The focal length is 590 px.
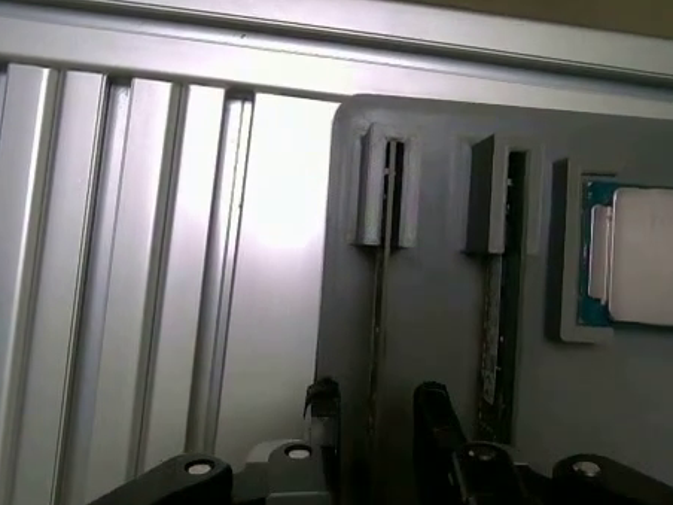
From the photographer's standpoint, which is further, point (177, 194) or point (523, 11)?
point (523, 11)

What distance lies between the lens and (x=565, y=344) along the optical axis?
19.2cm

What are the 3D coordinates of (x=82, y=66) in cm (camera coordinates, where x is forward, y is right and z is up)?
(18.8, -8.3, 6.1)

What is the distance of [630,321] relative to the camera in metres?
0.182

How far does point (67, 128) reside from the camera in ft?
0.616

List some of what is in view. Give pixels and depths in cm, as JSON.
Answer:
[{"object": "ram", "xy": [375, 298], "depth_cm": 18.8}]

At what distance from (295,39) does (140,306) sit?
0.104 m

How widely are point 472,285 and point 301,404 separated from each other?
0.067m

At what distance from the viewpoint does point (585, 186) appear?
183 mm

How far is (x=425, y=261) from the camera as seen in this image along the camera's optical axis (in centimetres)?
18.9

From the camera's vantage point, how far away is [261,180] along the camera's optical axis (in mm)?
192

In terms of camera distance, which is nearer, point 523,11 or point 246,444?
point 246,444

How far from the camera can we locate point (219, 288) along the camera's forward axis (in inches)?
7.63

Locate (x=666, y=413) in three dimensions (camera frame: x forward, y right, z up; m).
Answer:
(0.195, 0.108, -0.053)

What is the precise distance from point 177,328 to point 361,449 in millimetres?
70

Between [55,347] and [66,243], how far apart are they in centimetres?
3.4

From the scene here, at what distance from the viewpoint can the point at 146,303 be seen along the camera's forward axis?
0.621 ft
